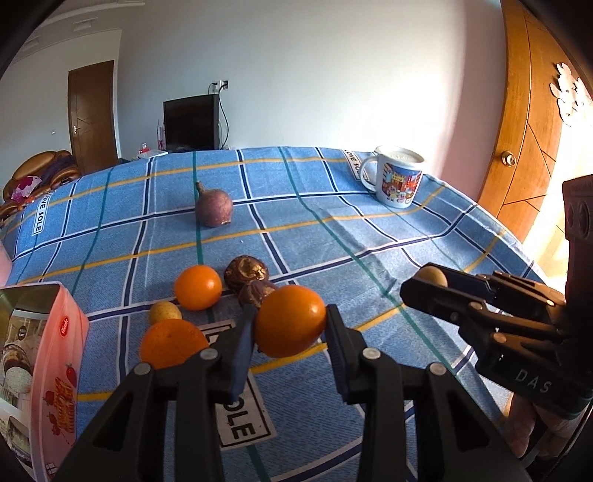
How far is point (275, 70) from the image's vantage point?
3.385ft

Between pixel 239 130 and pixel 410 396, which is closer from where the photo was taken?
pixel 410 396

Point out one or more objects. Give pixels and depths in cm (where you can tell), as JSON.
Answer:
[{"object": "blue plaid tablecloth", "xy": [371, 230], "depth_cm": 29.6}, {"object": "pink tin", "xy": [45, 356]}]

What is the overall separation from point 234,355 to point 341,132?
1.223 m

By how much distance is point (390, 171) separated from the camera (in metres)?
0.338

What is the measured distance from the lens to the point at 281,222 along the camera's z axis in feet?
0.939

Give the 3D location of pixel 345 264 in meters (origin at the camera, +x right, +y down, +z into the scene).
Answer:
(0.058, 0.011, 0.232)

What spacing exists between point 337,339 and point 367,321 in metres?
0.099

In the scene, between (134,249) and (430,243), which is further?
(430,243)

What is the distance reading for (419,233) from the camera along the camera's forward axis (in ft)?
0.996

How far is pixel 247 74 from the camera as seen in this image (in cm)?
113.1

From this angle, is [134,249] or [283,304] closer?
[283,304]

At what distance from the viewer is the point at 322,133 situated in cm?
111.4

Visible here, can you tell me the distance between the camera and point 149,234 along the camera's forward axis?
0.803 feet

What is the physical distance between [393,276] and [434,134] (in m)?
0.980

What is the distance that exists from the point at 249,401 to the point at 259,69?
1588 millimetres

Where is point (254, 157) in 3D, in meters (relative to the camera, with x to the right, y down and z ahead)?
(-0.060, -0.163, 0.355)

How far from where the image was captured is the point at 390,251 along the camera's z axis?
0.829ft
